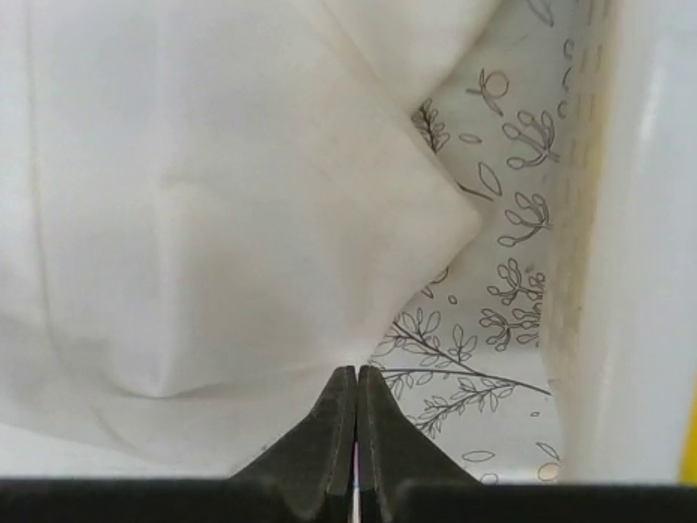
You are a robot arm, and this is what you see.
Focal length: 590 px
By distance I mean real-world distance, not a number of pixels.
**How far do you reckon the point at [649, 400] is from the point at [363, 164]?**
10.0 centimetres

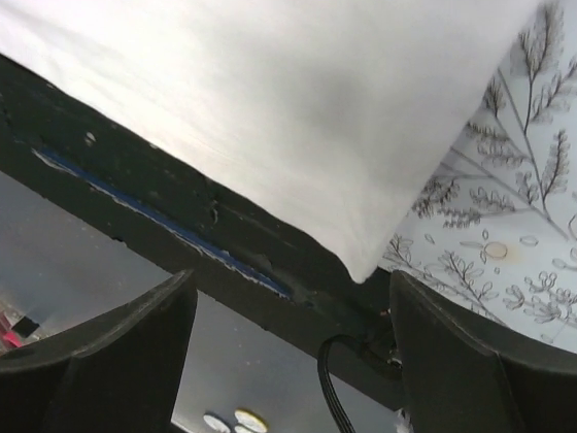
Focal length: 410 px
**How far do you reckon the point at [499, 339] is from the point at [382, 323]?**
16.4 centimetres

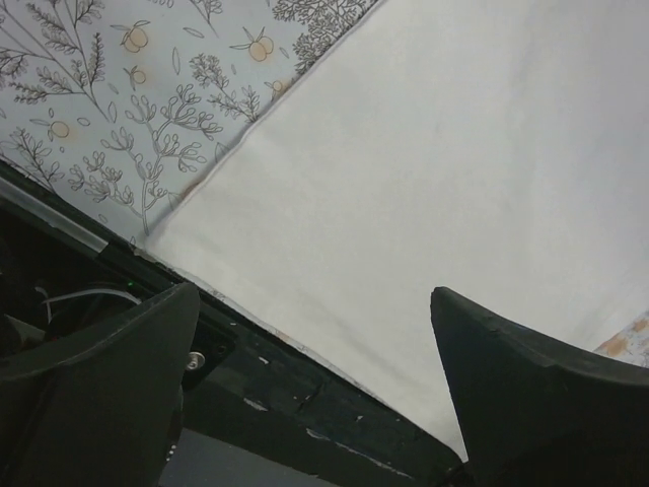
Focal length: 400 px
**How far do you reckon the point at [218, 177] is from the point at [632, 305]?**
49.6 centimetres

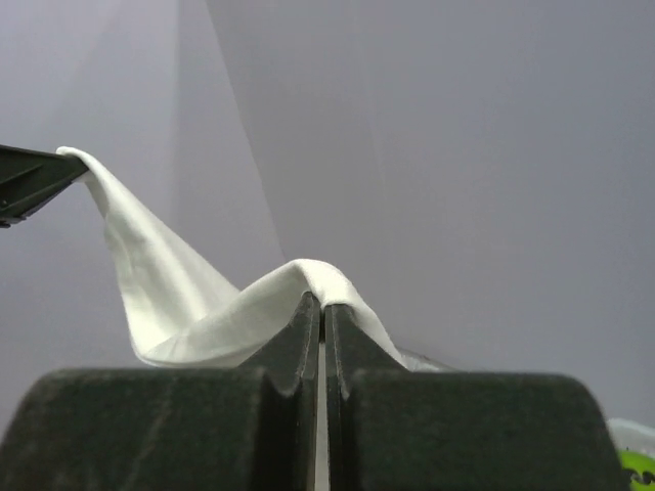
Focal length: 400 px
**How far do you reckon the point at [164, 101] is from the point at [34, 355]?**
55.6 centimetres

